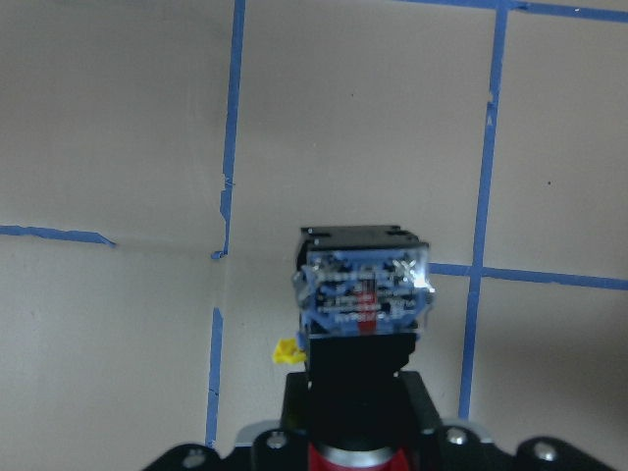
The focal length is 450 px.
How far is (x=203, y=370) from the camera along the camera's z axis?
43.4 cm

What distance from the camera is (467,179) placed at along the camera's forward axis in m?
0.42

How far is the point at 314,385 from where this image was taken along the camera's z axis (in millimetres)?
129

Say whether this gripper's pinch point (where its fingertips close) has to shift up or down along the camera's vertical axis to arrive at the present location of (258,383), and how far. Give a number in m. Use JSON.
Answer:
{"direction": "down", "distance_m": 0.082}

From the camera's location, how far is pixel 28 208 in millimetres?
428

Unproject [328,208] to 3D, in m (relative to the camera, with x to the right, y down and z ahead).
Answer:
(0.011, -0.027, 0.425)

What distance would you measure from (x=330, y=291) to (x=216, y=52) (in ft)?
1.20

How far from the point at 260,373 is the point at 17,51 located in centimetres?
37.8

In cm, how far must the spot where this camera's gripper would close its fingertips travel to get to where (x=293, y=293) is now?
27.0

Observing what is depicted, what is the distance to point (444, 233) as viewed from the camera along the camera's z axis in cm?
42.5

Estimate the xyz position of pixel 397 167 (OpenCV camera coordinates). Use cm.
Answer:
(7.5, -6.5, 42.2)

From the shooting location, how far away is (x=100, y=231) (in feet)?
1.41

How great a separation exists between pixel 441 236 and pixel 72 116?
14.25 inches

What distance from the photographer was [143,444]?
43.8 cm

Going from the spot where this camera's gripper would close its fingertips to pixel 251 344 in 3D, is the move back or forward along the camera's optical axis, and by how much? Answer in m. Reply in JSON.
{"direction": "forward", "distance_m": 0.272}

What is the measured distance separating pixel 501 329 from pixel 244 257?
25.1 cm

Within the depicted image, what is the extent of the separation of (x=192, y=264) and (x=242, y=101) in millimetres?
159

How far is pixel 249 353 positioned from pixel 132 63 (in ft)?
0.96

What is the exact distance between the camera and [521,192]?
1.384ft

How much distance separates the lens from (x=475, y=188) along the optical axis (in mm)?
422

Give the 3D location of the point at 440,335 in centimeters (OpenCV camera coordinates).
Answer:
(11.6, 9.2, 42.9)

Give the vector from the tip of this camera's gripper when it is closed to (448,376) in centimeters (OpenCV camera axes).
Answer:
(11.3, 7.4, 27.1)
